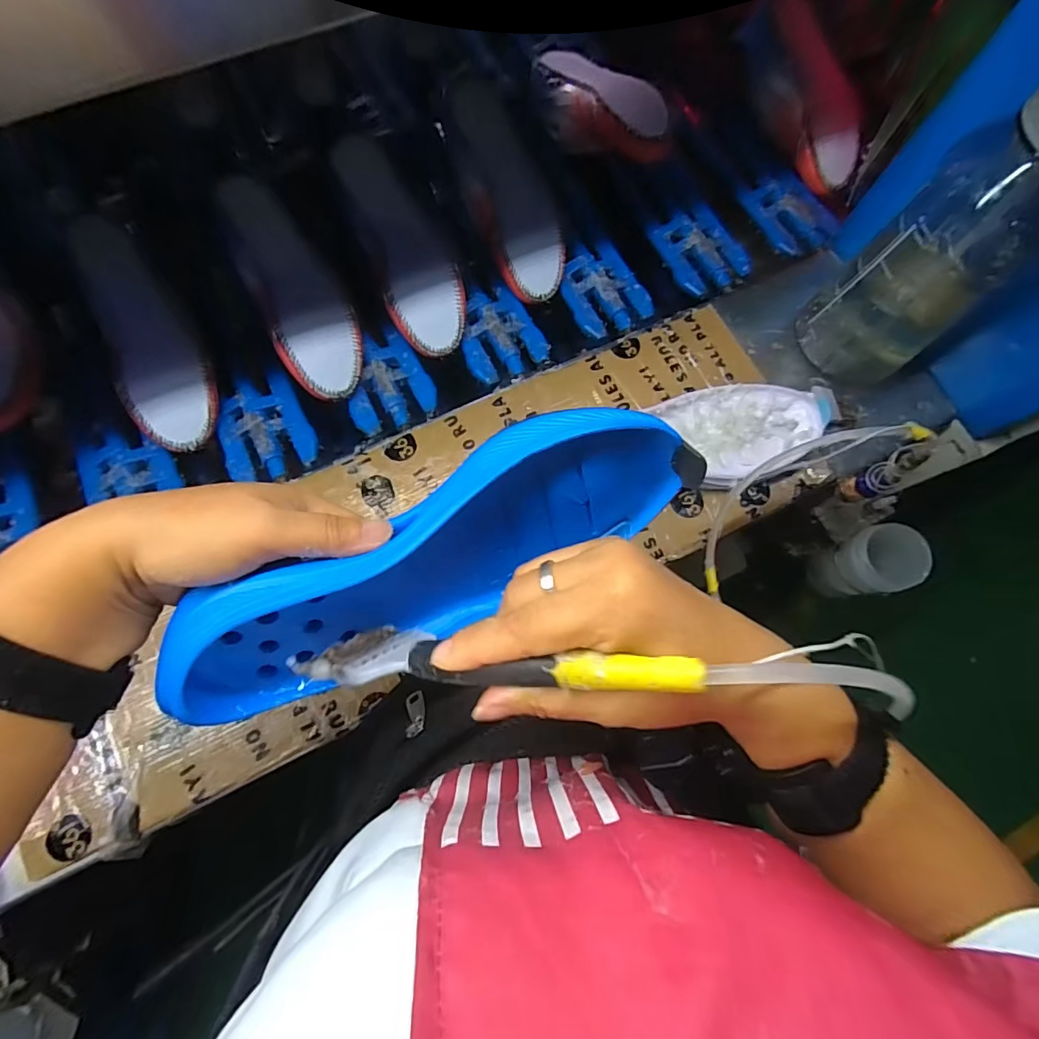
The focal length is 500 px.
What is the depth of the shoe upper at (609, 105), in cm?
59.5
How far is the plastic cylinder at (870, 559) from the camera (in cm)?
59.1
